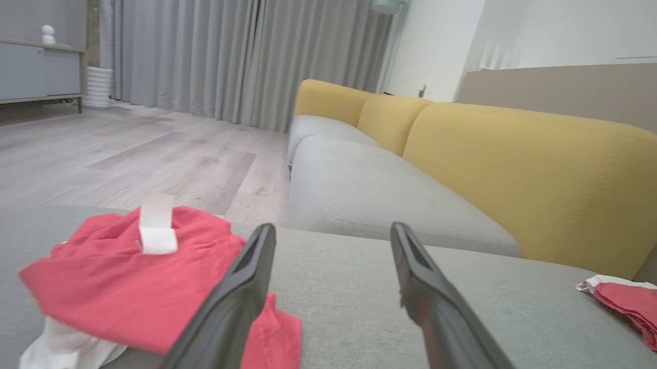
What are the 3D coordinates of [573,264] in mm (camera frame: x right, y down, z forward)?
(608, 198, 693)

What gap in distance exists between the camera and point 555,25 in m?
1.545

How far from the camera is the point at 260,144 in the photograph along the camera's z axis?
2.717 metres

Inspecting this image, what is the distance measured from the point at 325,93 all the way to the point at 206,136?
1.115 m

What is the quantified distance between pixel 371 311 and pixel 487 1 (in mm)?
2048

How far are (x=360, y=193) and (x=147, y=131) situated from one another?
7.123ft

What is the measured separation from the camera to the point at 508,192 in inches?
34.31

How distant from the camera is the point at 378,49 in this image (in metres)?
3.485

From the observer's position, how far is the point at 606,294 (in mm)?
390

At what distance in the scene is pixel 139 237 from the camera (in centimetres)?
23.8

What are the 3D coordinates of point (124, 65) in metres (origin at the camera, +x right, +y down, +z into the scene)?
(-2.168, -1.267, 3.187)

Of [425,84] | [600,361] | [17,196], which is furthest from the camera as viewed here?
[425,84]

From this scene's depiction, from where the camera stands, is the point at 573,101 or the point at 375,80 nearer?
the point at 573,101

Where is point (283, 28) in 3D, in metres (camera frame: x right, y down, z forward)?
(-0.484, -1.689, 3.312)

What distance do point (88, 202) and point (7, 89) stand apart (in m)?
1.256

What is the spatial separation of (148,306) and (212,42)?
365.3 cm

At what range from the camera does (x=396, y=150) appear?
1781 mm

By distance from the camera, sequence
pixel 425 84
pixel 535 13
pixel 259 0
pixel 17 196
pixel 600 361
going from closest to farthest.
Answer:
pixel 600 361, pixel 17 196, pixel 535 13, pixel 425 84, pixel 259 0

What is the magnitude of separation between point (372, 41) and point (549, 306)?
356.5 cm

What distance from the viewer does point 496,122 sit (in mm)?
1031

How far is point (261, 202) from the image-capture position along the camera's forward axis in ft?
4.775

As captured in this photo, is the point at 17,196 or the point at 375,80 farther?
the point at 375,80

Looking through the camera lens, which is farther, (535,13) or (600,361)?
(535,13)
